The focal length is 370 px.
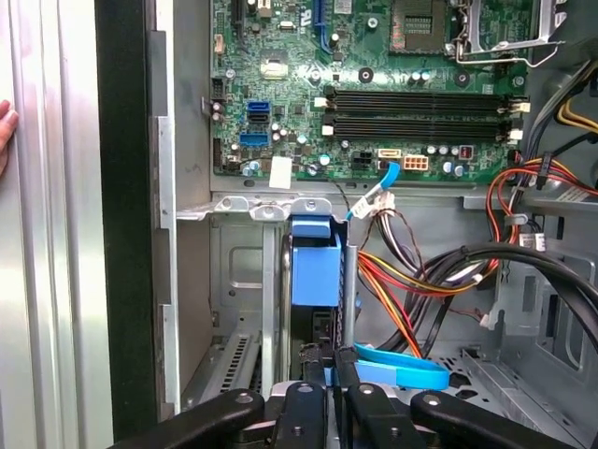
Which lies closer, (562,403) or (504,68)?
(562,403)

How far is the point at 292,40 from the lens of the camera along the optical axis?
28.5 centimetres

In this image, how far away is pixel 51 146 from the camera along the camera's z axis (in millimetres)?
316

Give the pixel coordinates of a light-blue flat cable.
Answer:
[402, 375]

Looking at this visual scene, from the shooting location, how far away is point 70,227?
1.063 ft

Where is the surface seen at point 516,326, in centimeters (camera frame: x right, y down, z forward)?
(15.8, 7.1, 26.7)

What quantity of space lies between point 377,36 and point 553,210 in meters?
0.181

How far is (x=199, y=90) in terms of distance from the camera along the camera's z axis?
0.256 meters

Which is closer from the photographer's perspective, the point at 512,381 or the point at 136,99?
the point at 136,99

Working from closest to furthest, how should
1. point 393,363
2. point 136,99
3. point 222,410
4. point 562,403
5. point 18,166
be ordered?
point 222,410 → point 136,99 → point 393,363 → point 562,403 → point 18,166

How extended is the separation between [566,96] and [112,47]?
0.301 m

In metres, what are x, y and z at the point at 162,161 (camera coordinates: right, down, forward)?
(-0.055, -0.027, 0.147)

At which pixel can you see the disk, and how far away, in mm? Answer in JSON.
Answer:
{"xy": [313, 267], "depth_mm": 162}

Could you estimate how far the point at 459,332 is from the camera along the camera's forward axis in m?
0.327

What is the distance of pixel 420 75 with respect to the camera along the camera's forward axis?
11.21 inches

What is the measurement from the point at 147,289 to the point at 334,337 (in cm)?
8.4

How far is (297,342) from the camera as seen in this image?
0.561 feet

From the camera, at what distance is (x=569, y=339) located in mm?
294

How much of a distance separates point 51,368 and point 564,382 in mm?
416
